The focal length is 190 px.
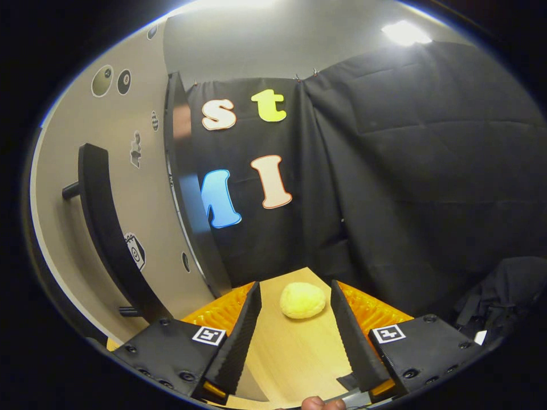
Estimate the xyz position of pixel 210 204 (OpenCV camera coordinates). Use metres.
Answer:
(-0.101, -0.001, 0.279)

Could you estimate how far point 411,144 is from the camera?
7.58 inches

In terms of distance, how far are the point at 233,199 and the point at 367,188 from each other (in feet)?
0.723

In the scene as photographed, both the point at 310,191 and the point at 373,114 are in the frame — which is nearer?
the point at 373,114

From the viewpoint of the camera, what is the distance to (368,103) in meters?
0.228

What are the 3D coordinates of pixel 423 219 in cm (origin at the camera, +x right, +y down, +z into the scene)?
(21.8, 2.3, 20.0)

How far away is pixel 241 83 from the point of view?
298 mm

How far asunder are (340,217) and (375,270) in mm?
131

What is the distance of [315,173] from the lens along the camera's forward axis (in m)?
0.321

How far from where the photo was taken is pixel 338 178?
301 millimetres

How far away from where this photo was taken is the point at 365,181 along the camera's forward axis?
26.8cm

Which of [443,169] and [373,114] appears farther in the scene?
[373,114]

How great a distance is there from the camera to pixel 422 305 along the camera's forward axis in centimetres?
19.6

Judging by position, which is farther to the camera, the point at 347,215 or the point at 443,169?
the point at 347,215

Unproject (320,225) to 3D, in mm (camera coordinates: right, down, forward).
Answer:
(87, 43, 326)

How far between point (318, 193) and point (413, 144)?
0.631ft

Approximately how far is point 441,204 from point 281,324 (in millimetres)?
283

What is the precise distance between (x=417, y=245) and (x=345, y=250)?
0.462 ft

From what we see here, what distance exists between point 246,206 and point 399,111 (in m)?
0.307

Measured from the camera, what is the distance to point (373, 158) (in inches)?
9.76

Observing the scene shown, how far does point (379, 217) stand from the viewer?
0.259m
